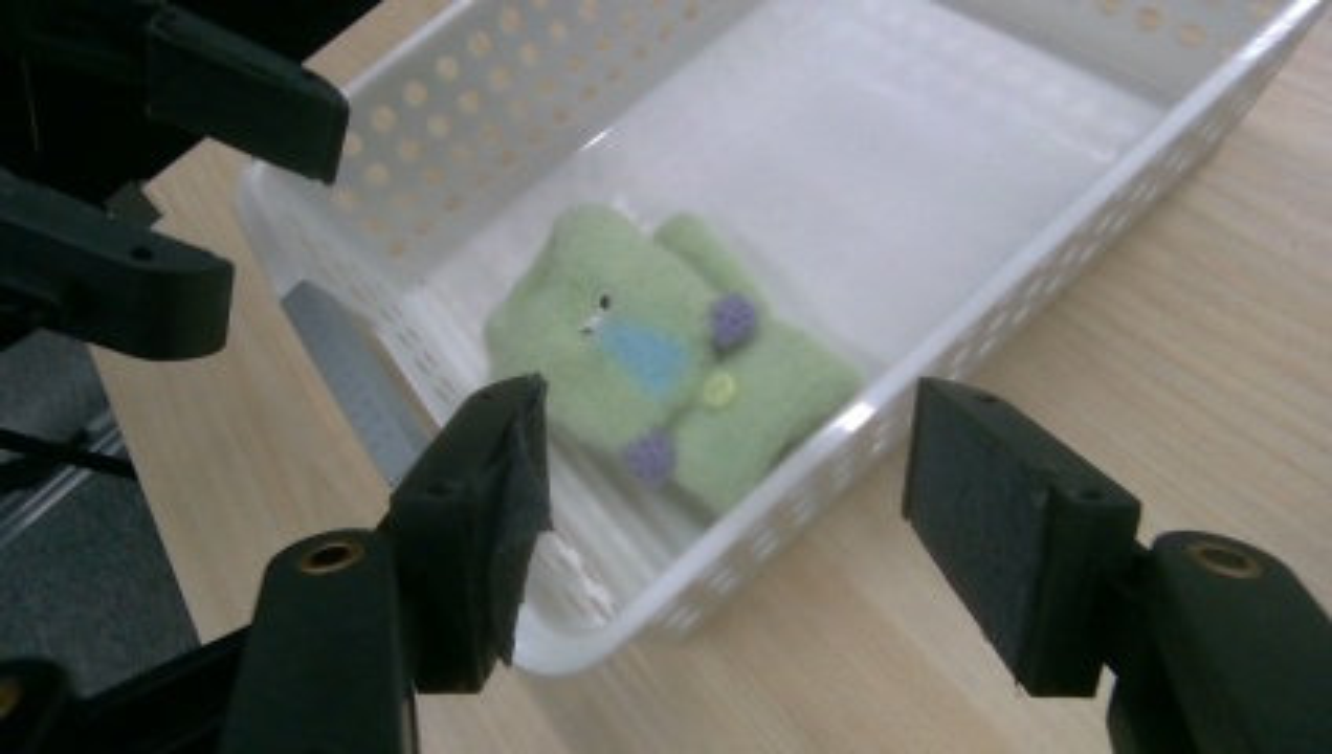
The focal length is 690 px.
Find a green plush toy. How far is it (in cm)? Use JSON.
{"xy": [695, 384], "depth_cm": 20.2}
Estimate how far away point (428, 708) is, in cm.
22.4
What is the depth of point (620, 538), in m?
0.23
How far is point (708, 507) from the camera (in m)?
0.22
